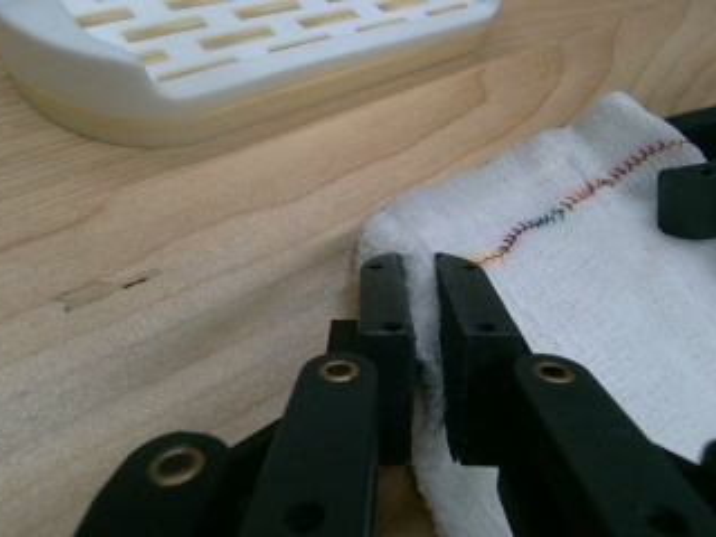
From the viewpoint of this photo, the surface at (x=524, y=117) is 169 millimetres away.
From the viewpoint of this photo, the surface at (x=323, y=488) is 50 millimetres away.
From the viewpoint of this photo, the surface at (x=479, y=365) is 76 millimetres away.
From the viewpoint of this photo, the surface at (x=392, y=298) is 86 millimetres away.
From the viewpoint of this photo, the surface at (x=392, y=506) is 82 millimetres away.
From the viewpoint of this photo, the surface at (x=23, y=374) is 90 millimetres away.
